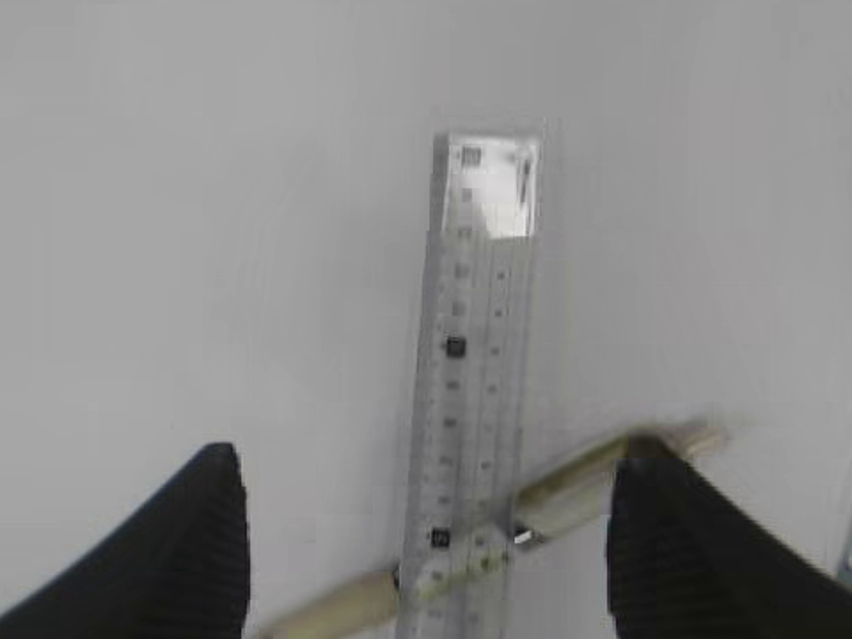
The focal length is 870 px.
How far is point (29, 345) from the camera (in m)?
0.250
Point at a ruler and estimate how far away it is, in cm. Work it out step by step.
Location: (483, 196)
Edge pixels: (414, 435), (518, 443)
Span in pixels = sqrt((518 - 414)^2 + (443 - 435)^2) = 104 px
Actual span ≈ 2.9 cm
Distance = focal length * actual span / span in pixels = 870 * 2.9 / 104 = 24.3 cm
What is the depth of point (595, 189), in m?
0.232
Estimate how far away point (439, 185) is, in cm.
23.5
